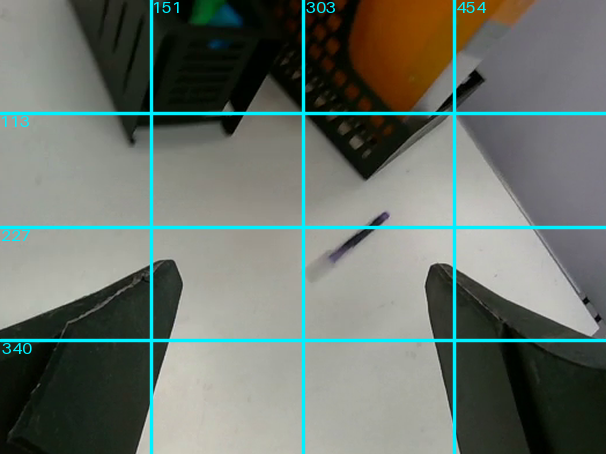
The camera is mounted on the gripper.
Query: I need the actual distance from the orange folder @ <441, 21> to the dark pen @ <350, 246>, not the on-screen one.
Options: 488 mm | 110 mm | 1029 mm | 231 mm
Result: 231 mm
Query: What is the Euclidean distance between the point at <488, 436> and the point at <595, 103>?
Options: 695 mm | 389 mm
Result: 695 mm
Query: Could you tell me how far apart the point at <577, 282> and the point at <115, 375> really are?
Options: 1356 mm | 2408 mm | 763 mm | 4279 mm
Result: 763 mm
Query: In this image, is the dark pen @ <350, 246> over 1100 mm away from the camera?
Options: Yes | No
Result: No
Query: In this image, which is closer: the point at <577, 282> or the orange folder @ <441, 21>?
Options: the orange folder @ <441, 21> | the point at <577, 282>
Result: the orange folder @ <441, 21>
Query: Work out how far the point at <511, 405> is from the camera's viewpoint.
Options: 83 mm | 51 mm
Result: 83 mm
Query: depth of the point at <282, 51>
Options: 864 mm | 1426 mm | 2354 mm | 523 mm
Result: 523 mm
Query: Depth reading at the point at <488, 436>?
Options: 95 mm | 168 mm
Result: 95 mm
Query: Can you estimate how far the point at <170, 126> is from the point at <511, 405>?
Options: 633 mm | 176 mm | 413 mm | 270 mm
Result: 413 mm
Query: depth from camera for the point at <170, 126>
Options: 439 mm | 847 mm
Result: 439 mm
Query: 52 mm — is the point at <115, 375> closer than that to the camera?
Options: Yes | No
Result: No
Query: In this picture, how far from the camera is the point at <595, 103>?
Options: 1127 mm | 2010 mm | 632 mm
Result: 632 mm
